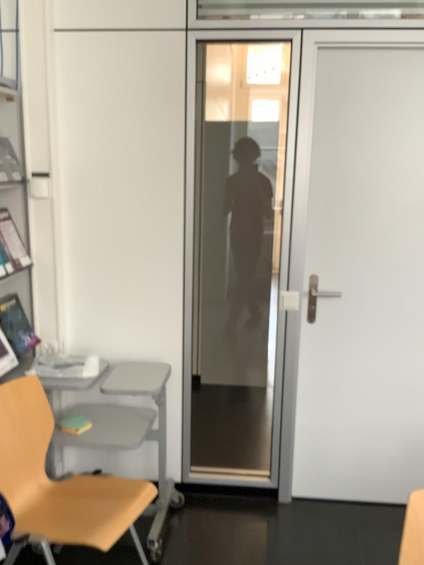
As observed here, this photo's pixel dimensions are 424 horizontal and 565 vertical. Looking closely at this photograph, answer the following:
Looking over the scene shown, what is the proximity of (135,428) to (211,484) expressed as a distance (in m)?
0.63

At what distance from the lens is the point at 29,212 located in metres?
2.69

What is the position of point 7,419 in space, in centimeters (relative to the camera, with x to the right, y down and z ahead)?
(-73, 49, 215)

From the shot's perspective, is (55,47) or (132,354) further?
(132,354)

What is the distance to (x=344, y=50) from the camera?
259 centimetres

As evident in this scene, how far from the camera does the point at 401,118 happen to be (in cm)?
263

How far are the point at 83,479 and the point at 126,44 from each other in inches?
71.6

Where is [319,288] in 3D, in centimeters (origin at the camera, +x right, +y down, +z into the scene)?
(49, 3, 279)

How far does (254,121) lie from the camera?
4.16m

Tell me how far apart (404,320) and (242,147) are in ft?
6.27

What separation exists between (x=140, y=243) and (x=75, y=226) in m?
0.31

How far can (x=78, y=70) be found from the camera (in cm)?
264

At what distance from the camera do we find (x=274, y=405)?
2869mm

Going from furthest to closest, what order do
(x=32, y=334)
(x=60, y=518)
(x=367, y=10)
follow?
(x=367, y=10), (x=32, y=334), (x=60, y=518)

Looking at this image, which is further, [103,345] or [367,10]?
[367,10]

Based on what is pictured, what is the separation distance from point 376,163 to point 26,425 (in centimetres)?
179

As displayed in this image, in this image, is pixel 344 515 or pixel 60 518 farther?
pixel 344 515

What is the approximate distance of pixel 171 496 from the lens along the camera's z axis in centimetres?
268

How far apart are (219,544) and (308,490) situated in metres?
0.59

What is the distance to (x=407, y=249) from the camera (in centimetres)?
273

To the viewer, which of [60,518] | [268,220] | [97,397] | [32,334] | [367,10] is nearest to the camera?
[60,518]

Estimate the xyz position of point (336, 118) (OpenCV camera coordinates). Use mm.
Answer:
(530, -698, 2648)

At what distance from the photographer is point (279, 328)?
110 inches
